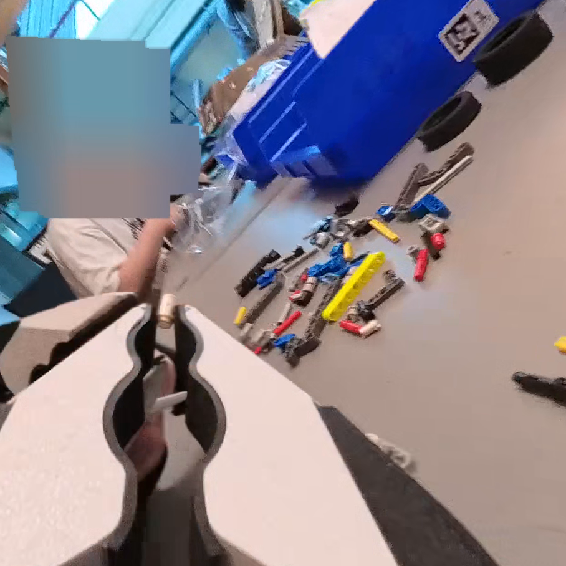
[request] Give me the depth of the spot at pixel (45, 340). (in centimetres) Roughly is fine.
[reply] 17 centimetres
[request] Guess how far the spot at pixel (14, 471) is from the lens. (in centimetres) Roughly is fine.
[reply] 7 centimetres
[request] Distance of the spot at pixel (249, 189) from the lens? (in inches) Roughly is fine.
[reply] 40 inches
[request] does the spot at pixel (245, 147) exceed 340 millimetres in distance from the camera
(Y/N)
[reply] Y
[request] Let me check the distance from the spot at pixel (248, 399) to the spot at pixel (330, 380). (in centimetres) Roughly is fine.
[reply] 20 centimetres
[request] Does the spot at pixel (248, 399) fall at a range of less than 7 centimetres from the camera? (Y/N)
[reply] N
